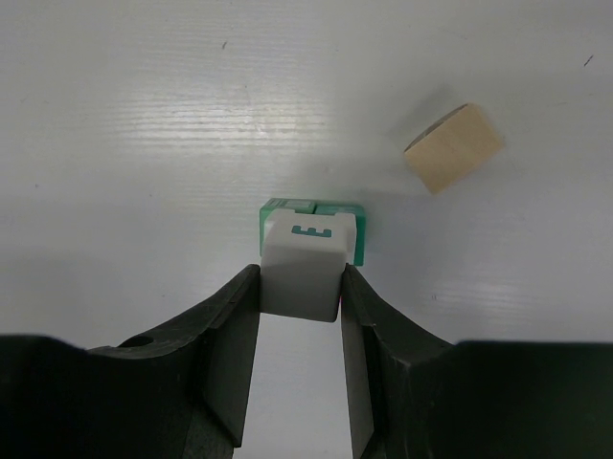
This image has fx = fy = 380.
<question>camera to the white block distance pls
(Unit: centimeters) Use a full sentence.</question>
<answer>Seen from the camera, the white block lies at a depth of 13.5 centimetres.</answer>
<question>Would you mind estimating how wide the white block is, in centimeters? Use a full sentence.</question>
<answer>Side to side, the width of the white block is about 3.0 centimetres.</answer>
